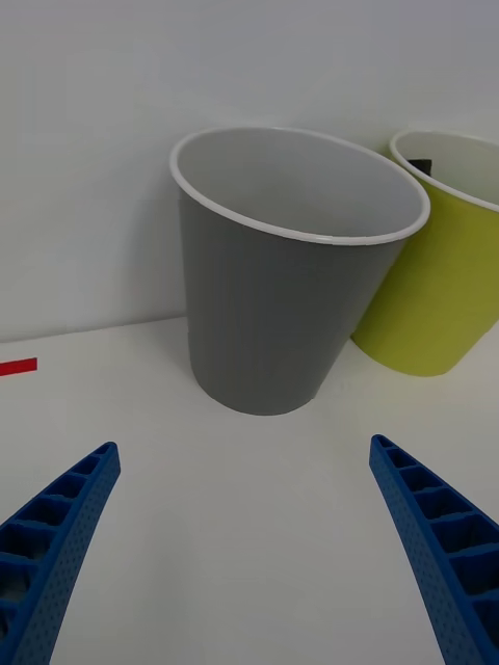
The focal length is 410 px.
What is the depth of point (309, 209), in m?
0.442
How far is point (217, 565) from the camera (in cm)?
31.7
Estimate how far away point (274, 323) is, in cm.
32.8
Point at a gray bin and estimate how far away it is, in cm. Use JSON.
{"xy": [277, 301], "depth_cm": 30.9}
